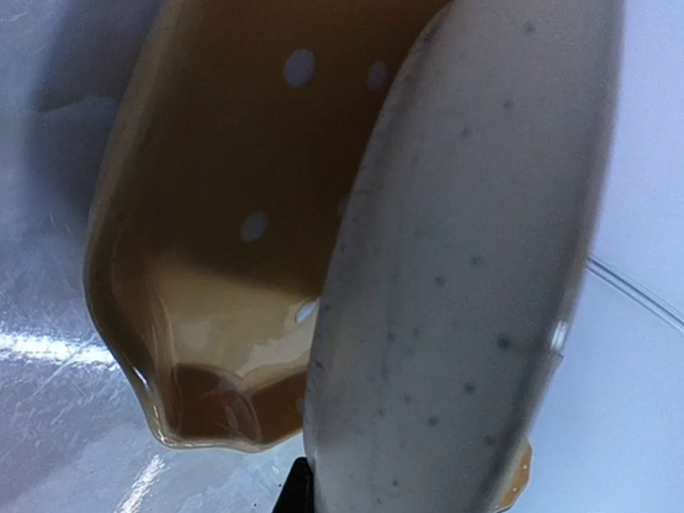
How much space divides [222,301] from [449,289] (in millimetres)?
68

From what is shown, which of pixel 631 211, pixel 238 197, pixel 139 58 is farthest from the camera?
pixel 631 211

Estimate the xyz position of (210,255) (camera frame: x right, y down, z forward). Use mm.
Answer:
(-30, 0, 95)

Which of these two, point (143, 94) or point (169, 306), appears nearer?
point (143, 94)

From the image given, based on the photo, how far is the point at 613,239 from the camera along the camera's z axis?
70.1 centimetres

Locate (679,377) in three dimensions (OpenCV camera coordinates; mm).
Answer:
(755, 270, 743)

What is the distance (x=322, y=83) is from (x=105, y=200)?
0.165ft

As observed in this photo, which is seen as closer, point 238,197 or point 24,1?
point 24,1

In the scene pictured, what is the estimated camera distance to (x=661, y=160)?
1.398ft

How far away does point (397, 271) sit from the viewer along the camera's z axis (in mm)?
60

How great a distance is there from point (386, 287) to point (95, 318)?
5.9 centimetres

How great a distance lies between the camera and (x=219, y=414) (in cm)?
11.2

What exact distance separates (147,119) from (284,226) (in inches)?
1.73

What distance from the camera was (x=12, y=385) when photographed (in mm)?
75

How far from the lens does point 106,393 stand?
3.95 inches

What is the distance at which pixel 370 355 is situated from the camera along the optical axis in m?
0.062

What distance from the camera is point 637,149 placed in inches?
17.57

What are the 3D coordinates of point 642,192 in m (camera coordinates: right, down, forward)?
(0.417, -0.088, 0.501)

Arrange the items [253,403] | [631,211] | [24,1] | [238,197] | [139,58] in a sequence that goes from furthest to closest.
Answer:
[631,211] → [253,403] → [238,197] → [139,58] → [24,1]

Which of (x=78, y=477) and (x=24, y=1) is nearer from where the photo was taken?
(x=24, y=1)

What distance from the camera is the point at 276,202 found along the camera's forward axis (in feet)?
0.325
